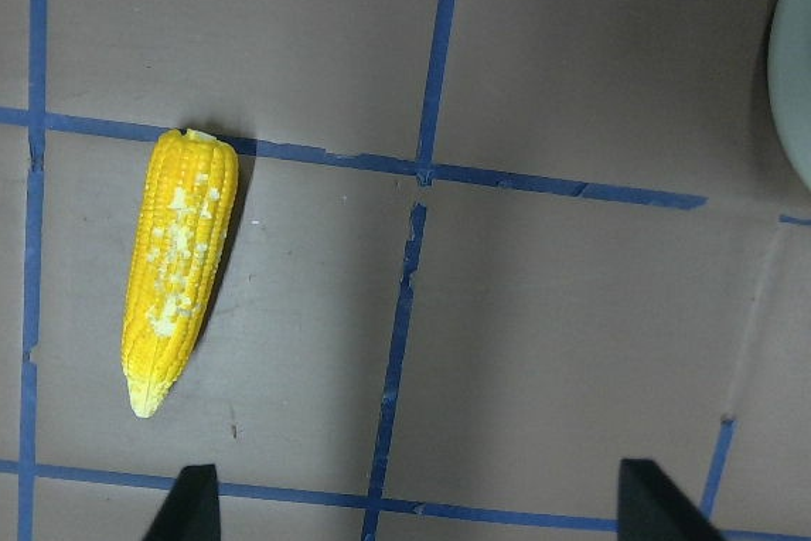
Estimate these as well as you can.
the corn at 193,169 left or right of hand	left
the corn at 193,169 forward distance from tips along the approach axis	20.8 centimeters
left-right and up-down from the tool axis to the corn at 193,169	left by 10.7 centimeters, then up by 7.4 centimeters
